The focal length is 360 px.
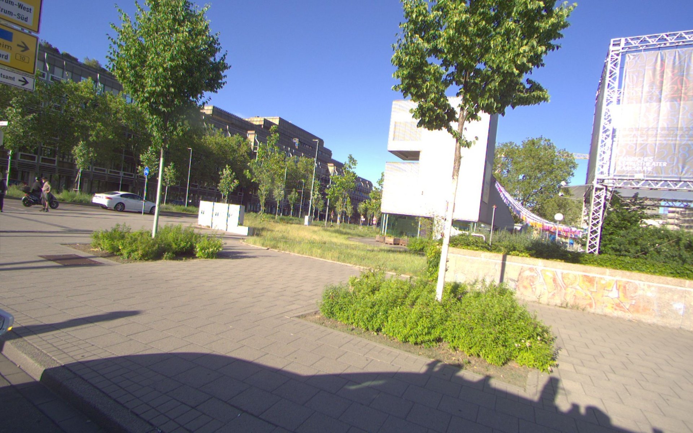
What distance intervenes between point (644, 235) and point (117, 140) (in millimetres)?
66006

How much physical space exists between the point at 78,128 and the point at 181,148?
1804 centimetres

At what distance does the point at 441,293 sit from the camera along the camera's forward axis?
5255mm

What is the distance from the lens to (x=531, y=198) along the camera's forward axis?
65.3m

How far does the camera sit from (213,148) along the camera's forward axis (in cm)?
6850

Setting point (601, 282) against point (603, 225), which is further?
point (603, 225)

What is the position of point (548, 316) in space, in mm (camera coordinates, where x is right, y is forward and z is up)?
(3683, 6557, -1610)

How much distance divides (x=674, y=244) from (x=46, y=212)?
27137 mm

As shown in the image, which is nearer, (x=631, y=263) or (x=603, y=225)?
(x=631, y=263)

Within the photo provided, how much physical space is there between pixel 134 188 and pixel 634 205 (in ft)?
250

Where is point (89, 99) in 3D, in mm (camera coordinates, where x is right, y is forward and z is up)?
(-35965, 49496, 16971)

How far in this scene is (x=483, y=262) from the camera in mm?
8535

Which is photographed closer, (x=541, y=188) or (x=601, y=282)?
(x=601, y=282)

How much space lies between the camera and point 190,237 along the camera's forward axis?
886 cm

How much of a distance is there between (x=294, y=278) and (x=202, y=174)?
250 ft

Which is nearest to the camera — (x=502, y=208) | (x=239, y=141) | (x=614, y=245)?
(x=614, y=245)

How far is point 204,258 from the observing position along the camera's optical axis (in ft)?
28.1

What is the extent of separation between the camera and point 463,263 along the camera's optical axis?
28.7ft

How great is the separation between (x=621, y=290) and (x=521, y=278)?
1839 millimetres

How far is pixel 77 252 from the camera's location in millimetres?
7744

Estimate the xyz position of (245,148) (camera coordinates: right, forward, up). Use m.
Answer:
(-22.48, 78.33, 16.35)

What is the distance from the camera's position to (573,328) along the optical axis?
232 inches

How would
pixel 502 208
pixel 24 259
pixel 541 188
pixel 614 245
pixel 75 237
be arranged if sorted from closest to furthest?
1. pixel 24 259
2. pixel 75 237
3. pixel 614 245
4. pixel 502 208
5. pixel 541 188
